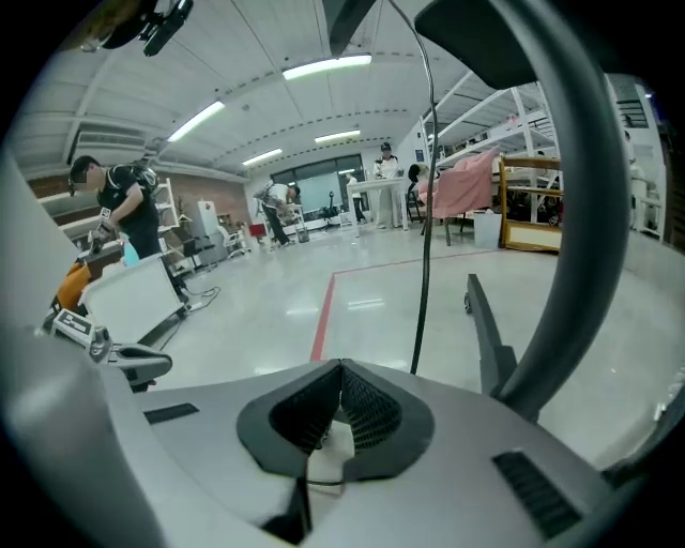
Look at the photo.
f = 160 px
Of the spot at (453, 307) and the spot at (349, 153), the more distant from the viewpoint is the spot at (349, 153).
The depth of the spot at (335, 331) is fifty-one centimetres.
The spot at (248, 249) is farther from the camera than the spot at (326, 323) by three hundred thirty-three centimetres.
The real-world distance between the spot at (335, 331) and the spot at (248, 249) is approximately four hundred twenty-eight centimetres.
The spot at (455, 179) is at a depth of one hundred centimetres.
